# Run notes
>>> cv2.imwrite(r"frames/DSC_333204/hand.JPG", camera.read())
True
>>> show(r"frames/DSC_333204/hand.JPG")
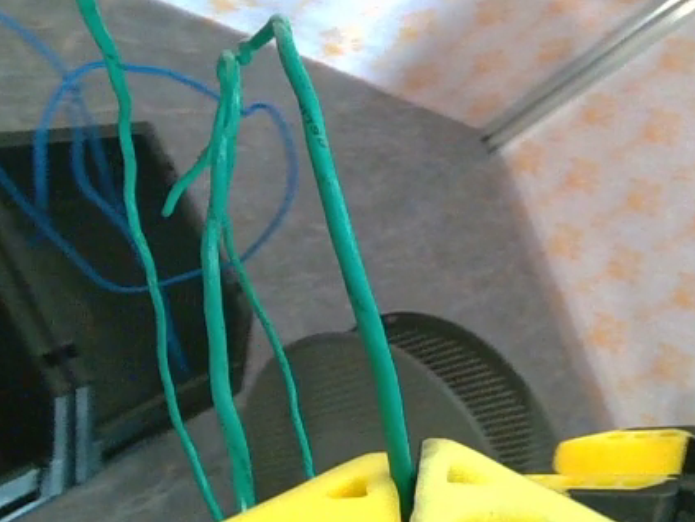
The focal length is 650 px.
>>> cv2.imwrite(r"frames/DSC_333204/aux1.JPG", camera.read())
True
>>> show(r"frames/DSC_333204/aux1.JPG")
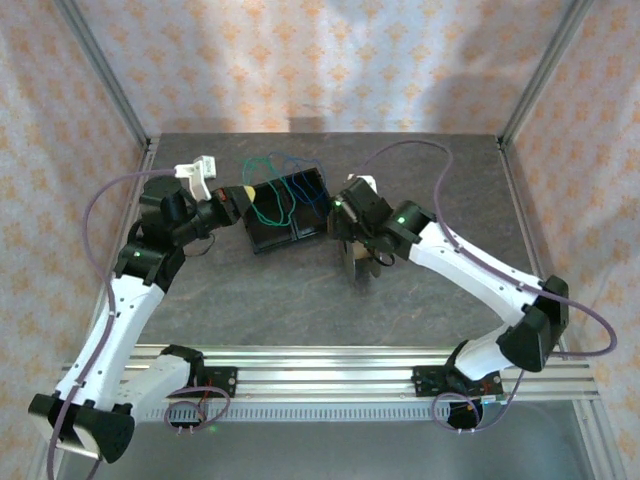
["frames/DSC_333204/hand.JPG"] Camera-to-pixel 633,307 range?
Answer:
Pixel 633,307 has a depth from the camera of 82.5 centimetres.
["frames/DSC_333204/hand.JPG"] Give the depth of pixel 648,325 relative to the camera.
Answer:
The z-distance from the camera to pixel 648,325 is 80.9 centimetres.
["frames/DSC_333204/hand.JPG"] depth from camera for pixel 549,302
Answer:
Pixel 549,302 is at a depth of 84.5 centimetres.
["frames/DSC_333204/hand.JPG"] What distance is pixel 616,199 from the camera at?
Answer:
Looking through the camera, pixel 616,199 is about 84.8 centimetres away.
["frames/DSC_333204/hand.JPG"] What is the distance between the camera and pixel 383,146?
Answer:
The camera sees pixel 383,146 at a depth of 75.0 centimetres.
